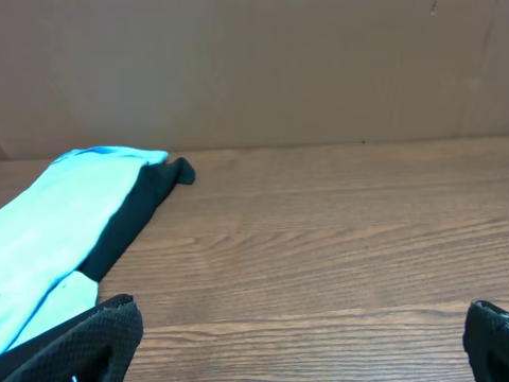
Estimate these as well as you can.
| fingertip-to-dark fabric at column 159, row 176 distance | 43.9 centimeters |
